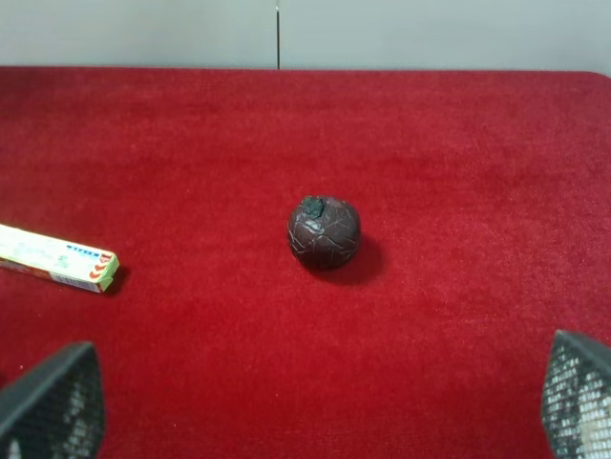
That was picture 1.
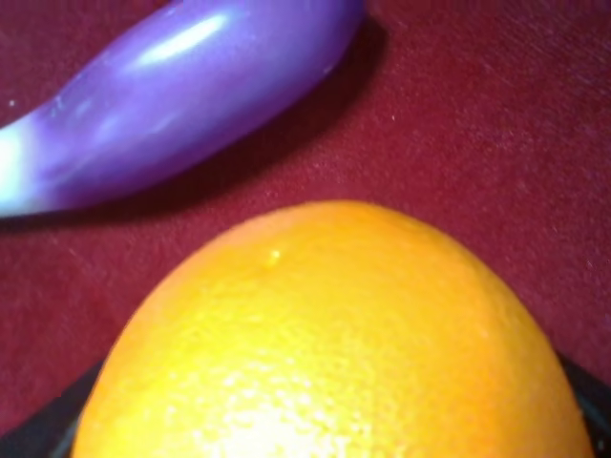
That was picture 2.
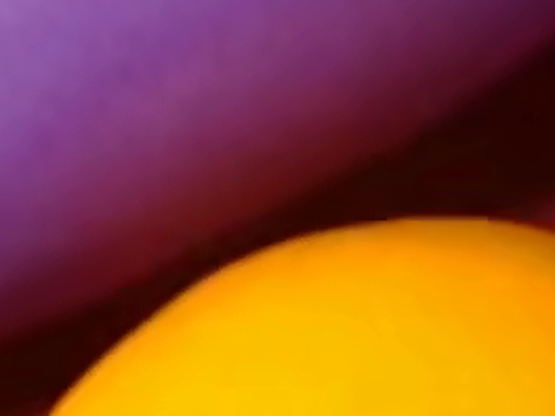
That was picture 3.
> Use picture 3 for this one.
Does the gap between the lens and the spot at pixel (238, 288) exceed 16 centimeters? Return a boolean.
False
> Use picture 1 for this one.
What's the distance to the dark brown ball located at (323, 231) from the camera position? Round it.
Roughly 43 centimeters.
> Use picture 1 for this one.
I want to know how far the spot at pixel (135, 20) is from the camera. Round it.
Estimated at 63 centimeters.
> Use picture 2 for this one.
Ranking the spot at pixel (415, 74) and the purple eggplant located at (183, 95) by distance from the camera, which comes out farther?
That's the spot at pixel (415, 74).
